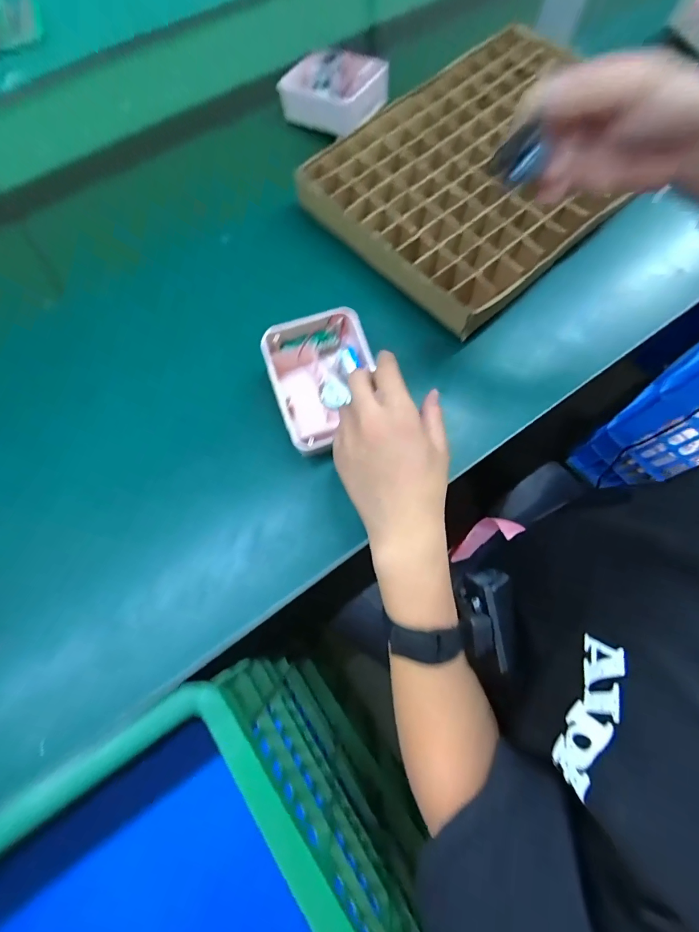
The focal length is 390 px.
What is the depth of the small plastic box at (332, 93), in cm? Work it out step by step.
Endpoints: (276, 89), (388, 89)
Actual size ≈ 15.6 cm
Size in the image = 388 − 276 = 112 px
Distance = focal length × actual size / size in the image = 390 × 15.6 / 112 = 54.3 cm
